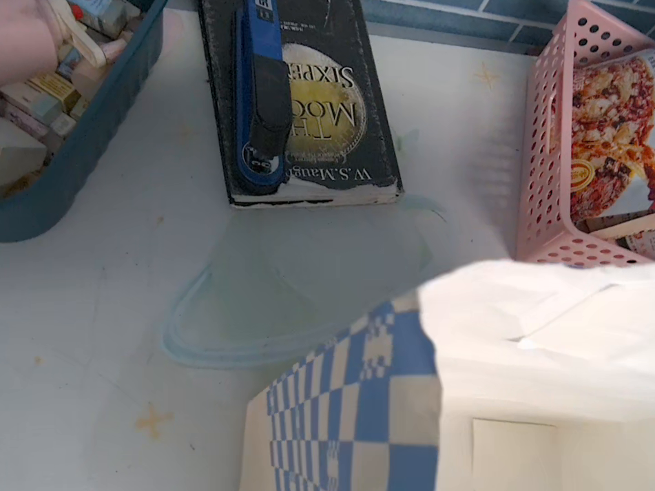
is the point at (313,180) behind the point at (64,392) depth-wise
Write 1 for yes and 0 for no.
1
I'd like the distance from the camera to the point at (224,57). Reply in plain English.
The range from the camera to the point at (224,57) is 415 mm.
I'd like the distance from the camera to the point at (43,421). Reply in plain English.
The depth at the point at (43,421) is 300 mm.
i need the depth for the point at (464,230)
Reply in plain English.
The depth at the point at (464,230) is 442 mm.
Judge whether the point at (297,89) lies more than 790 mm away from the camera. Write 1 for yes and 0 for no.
0
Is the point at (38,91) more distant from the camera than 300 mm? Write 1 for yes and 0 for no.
1
